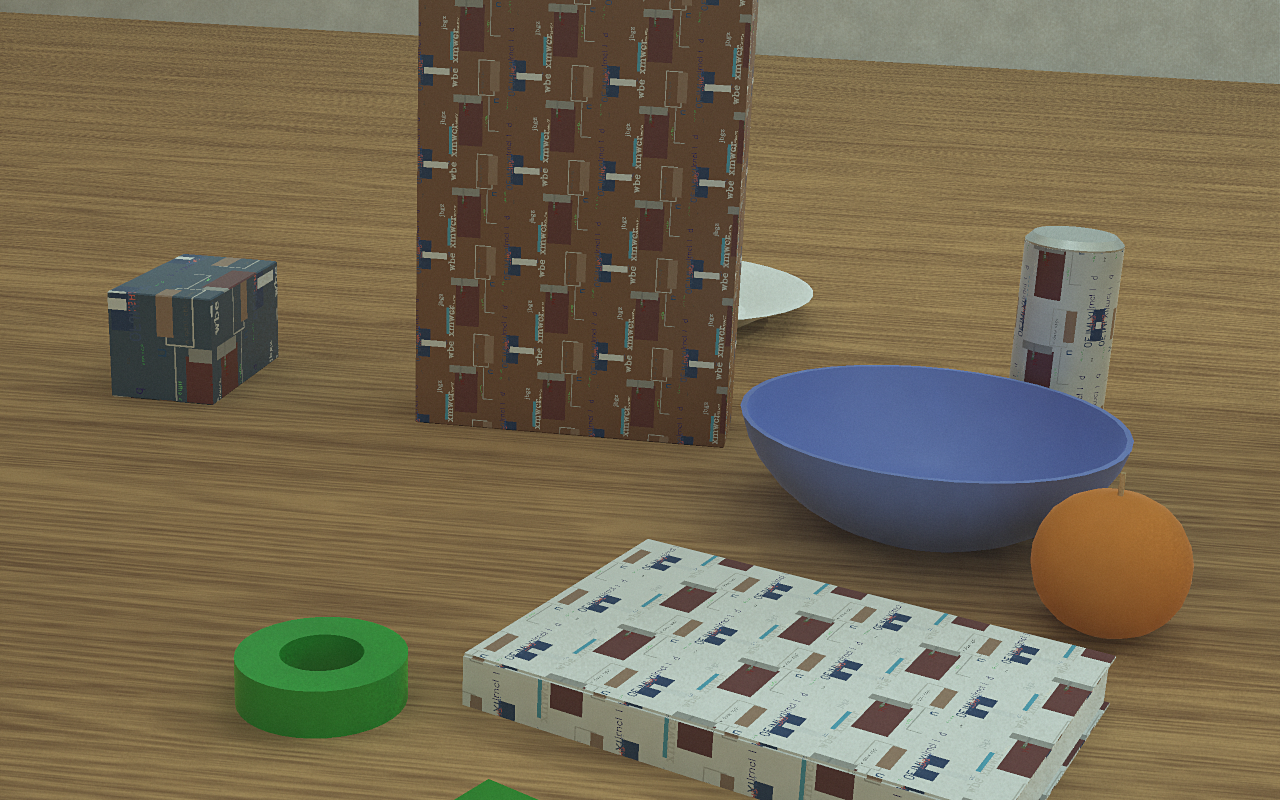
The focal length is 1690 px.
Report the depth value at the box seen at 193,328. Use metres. 0.980 meters
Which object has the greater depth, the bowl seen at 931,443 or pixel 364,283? Pixel 364,283
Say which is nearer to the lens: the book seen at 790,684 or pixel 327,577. The book seen at 790,684
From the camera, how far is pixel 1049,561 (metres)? 0.719 meters
